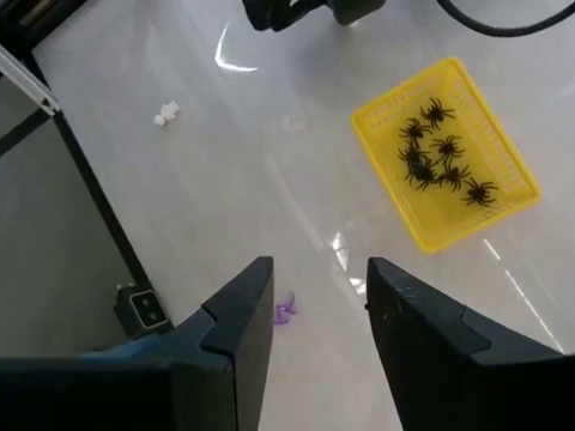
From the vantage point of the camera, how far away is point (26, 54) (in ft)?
1.84

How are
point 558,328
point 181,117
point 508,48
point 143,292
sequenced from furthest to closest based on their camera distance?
point 181,117 → point 143,292 → point 508,48 → point 558,328

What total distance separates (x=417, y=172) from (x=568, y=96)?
16.2 centimetres

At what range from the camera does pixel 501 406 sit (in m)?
0.05

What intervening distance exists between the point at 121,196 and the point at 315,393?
0.34 m

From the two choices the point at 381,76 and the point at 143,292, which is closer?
the point at 381,76

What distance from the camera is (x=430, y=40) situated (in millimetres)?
414

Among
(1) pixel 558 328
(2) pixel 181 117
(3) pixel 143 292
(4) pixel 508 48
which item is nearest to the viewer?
(1) pixel 558 328

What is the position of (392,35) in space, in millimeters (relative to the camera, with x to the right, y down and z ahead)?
(116, -199, 425)

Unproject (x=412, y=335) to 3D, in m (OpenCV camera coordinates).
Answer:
(0.025, 0.024, 0.078)

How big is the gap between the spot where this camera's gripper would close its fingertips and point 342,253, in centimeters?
31.8

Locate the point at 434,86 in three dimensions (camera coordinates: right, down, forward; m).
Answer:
(0.148, -0.130, 0.389)

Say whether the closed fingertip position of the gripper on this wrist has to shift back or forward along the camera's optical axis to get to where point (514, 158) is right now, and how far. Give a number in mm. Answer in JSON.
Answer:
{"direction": "forward", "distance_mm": 225}

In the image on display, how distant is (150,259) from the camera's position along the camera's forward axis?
484mm

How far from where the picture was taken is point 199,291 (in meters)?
0.46

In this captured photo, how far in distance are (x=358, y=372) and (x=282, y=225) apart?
178mm

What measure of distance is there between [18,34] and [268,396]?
583mm

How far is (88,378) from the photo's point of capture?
34mm

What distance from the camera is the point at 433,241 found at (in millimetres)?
367

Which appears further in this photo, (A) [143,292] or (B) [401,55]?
(A) [143,292]

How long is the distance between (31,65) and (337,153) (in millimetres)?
467

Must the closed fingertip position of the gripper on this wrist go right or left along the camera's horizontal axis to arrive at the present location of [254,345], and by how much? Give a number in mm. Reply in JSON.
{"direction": "left", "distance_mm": 18}

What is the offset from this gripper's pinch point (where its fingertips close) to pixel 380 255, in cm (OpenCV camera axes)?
(8.7, 2.5, 30.3)

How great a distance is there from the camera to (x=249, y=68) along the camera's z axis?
1.535 feet

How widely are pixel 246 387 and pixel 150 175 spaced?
1.522 feet

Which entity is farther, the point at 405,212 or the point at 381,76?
the point at 381,76

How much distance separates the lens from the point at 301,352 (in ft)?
1.40
